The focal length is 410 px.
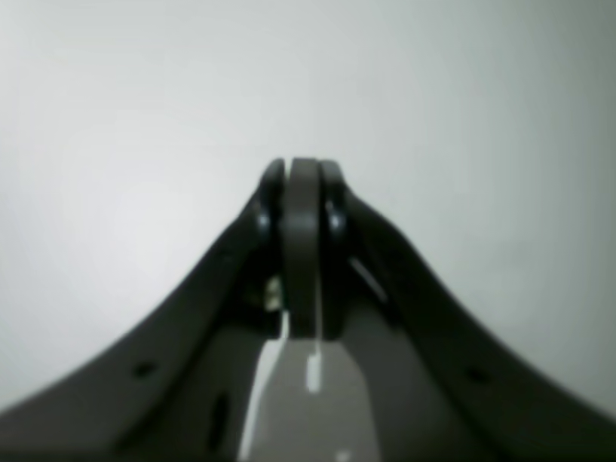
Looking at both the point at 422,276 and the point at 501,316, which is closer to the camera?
the point at 422,276

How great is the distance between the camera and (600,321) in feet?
0.697

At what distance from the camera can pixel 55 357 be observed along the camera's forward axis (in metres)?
0.168

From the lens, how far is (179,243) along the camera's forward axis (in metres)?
0.183

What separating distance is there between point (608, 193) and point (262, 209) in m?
0.220

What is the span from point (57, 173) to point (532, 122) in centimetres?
23.9

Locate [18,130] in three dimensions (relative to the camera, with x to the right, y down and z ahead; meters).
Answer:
(-0.127, -0.044, 0.181)

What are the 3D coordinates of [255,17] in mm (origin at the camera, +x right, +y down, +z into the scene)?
(-27, -108, 207)

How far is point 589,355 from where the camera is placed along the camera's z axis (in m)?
0.209

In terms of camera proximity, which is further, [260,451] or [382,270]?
[260,451]

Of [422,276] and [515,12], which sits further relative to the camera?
[515,12]

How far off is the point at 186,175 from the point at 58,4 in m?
0.102

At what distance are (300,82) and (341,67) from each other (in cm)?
2.3

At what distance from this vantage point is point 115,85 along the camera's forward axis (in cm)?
19.1

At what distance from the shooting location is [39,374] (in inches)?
6.55

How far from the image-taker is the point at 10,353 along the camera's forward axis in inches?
6.53

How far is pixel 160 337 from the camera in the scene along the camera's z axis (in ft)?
0.208

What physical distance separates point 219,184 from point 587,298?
0.196 meters

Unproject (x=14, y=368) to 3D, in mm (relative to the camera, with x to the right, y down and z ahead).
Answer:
(-117, 55, 165)

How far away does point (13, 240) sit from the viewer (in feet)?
0.568

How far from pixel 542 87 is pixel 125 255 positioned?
235 millimetres
